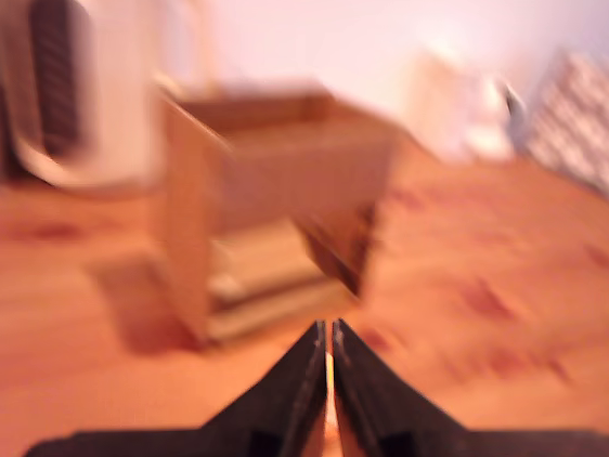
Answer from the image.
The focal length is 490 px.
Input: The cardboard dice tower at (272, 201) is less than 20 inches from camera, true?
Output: yes
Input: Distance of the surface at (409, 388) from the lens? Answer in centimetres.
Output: 9.0 centimetres
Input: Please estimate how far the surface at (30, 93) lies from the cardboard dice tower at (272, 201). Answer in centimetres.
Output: 33.2 centimetres
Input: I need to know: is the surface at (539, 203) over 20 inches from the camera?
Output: yes
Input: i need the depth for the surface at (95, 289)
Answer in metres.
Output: 0.424 metres
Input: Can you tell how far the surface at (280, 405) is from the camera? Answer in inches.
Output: 3.3 inches
